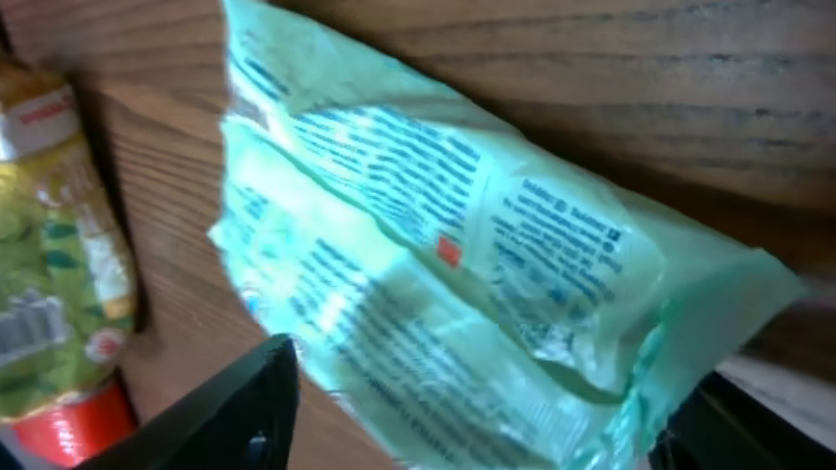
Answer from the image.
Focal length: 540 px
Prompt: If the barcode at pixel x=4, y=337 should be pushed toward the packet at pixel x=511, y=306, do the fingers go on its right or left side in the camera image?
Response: left

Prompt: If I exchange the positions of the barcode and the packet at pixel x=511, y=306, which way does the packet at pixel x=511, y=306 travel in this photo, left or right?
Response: left

